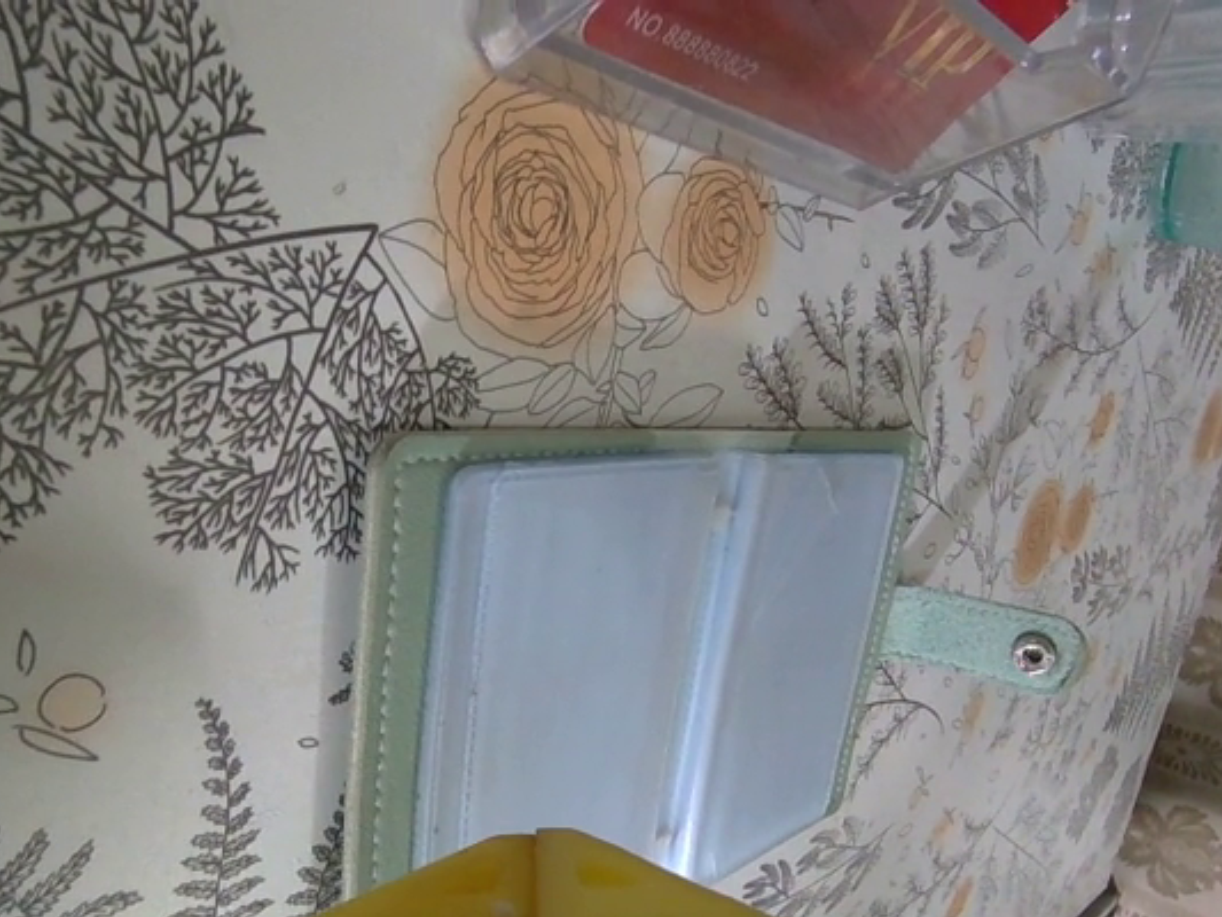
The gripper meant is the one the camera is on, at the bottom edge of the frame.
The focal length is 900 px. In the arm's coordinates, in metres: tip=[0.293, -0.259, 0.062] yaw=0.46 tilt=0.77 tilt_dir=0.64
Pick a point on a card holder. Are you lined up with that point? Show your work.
Card holder: at (652, 645)
Going straight down, the gripper lands at: (309, 722)
Gap right in the picture ≈ 0.064 m
Gap up in the picture ≈ -0.007 m, after correcting for the viewing angle (in raw pixels, the point is above the landing spot)
Picture right, in the arm's axes = (cos(yaw), sin(yaw)) = (cos(0.46), sin(0.46)) = (0.896, 0.444)
Picture up, in the arm's axes = (-sin(yaw), cos(yaw)) = (-0.444, 0.896)
Move = gap right × picture right + gap up × picture up = 0.064 × (0.896, 0.444) + (-0.007) × (-0.444, 0.896) = (0.060, 0.022) m
New position = tip + move = (0.293, -0.259) + (0.060, 0.022) = (0.353, -0.237) m
Length of the move = √(0.060² + 0.022²) = 0.064 m
Lined up (within 0.02 m)? 0.064 ≥ 0.02, so no
